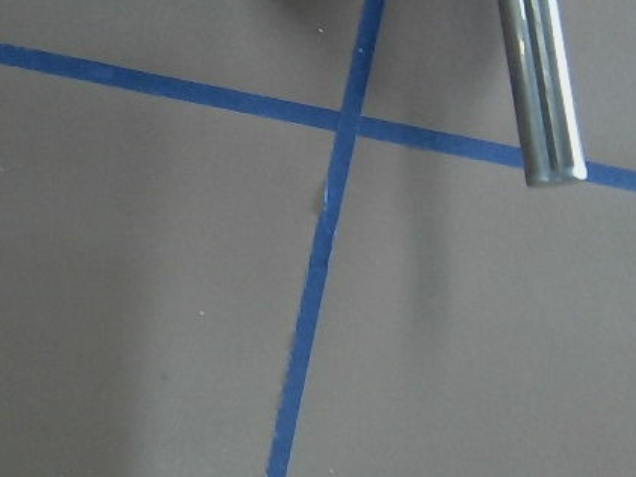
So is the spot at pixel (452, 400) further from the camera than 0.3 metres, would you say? yes
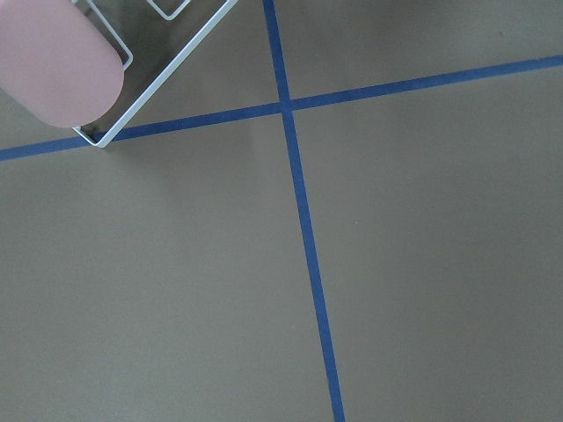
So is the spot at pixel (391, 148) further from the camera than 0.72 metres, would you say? no
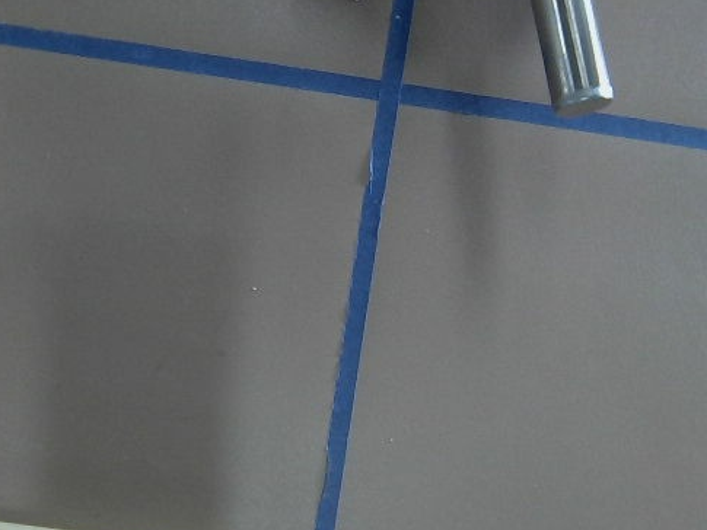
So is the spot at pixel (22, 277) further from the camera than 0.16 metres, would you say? yes
